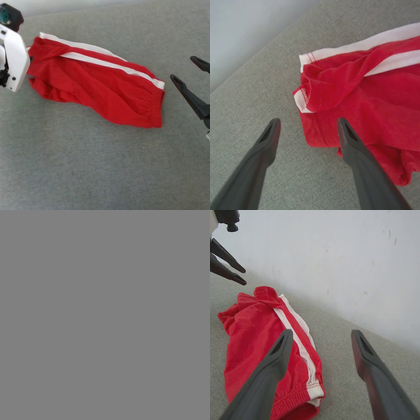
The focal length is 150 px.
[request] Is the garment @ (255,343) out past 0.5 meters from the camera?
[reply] no
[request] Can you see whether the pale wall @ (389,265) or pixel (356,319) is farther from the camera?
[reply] pixel (356,319)
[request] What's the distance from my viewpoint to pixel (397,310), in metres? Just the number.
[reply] 0.388
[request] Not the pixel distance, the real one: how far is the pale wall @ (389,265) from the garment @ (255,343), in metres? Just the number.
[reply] 0.323
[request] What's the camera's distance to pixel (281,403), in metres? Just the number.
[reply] 0.178
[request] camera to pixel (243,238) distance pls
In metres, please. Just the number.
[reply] 0.573
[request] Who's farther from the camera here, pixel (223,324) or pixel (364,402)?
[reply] pixel (223,324)
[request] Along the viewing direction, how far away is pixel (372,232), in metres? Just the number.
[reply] 0.323
